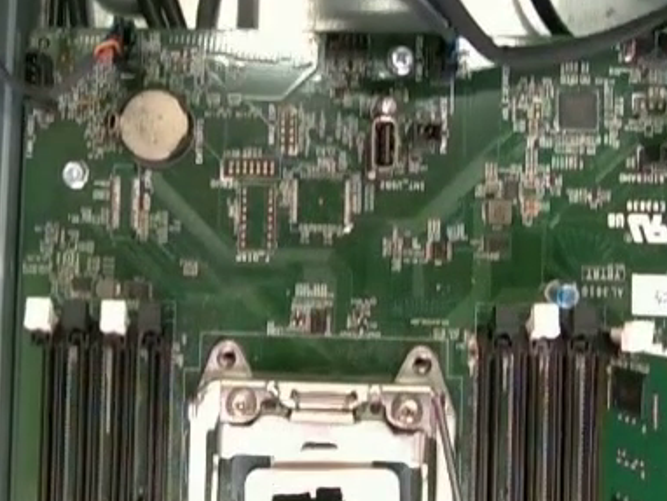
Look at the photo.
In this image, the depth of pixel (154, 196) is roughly 0.199 m.
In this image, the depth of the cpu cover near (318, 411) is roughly 0.194 m.
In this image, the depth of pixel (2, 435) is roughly 0.190 m.
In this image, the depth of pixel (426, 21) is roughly 0.215 m.
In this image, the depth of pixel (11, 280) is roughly 0.194 m.
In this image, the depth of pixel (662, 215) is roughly 0.208 m.
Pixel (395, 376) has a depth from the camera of 0.201 m.
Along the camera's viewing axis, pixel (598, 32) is 0.201 m out.
